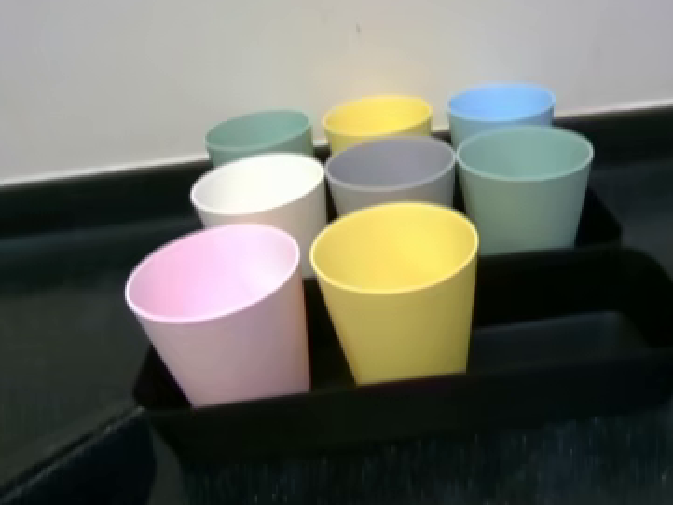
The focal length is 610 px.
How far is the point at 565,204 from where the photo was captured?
12.42 inches

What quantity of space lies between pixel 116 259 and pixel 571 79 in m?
0.38

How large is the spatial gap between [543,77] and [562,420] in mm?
297

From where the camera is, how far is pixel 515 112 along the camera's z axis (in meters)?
0.42

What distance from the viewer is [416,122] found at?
403 mm

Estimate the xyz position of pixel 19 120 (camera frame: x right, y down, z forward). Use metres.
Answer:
(-0.239, -0.101, 0.491)

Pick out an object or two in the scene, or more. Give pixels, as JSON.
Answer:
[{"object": "yellow cup", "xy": [398, 287]}, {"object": "pink cup", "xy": [220, 312]}]

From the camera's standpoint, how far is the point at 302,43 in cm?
45.9

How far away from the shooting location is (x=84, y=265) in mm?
477

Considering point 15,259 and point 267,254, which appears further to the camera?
point 15,259

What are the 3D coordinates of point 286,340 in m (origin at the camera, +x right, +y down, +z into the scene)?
(-0.021, 0.038, 0.265)

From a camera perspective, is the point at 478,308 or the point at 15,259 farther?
the point at 15,259

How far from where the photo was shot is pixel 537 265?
1.038 ft

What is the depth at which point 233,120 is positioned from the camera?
1.446 feet

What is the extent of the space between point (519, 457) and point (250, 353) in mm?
129

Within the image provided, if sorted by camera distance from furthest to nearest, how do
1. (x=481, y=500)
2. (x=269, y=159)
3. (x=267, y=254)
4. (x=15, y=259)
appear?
1. (x=15, y=259)
2. (x=269, y=159)
3. (x=267, y=254)
4. (x=481, y=500)

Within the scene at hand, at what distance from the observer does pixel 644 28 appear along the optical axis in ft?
1.47

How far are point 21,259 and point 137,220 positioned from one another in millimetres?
90
